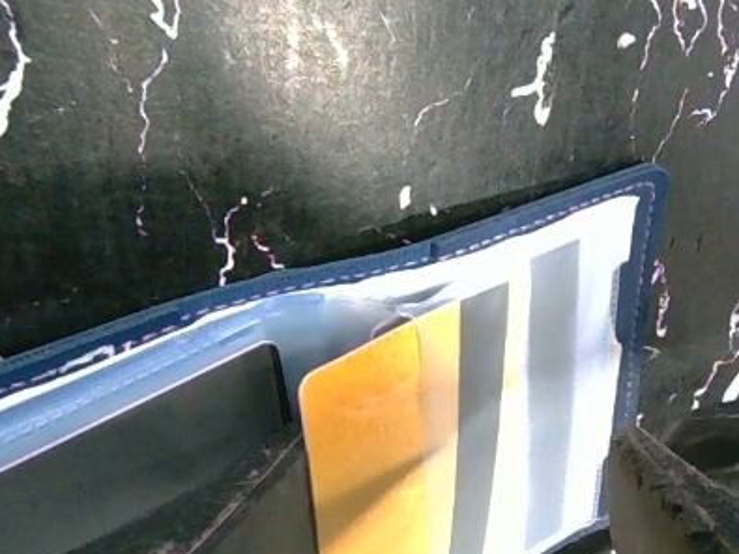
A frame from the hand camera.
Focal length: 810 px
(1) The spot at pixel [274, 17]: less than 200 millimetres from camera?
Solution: yes
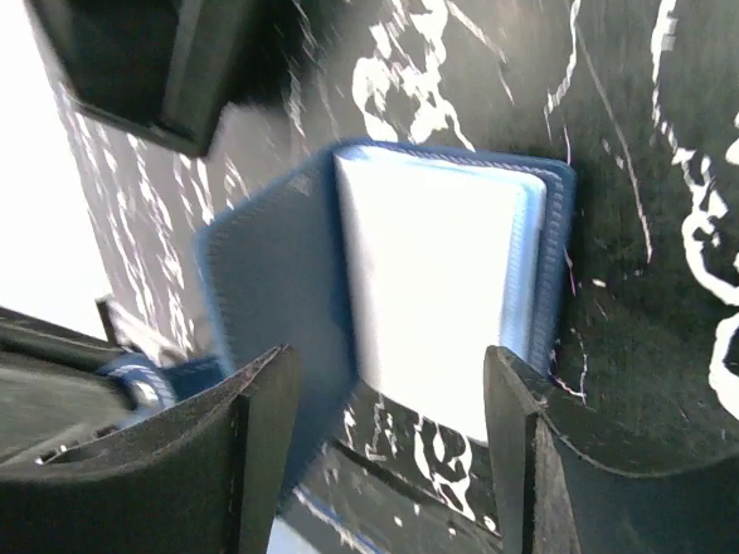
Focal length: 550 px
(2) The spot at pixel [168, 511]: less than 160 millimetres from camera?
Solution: yes
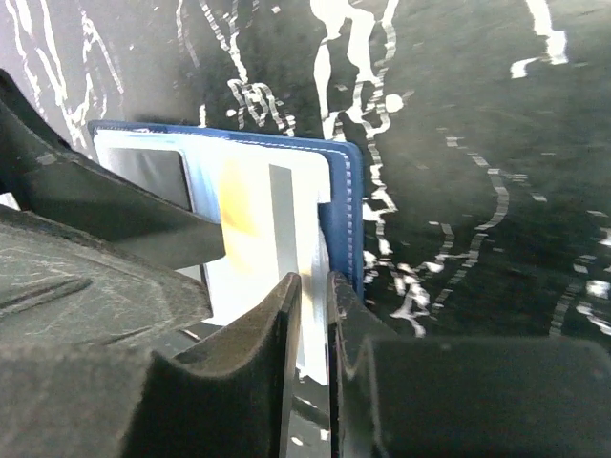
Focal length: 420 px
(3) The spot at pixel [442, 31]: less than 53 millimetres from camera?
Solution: no
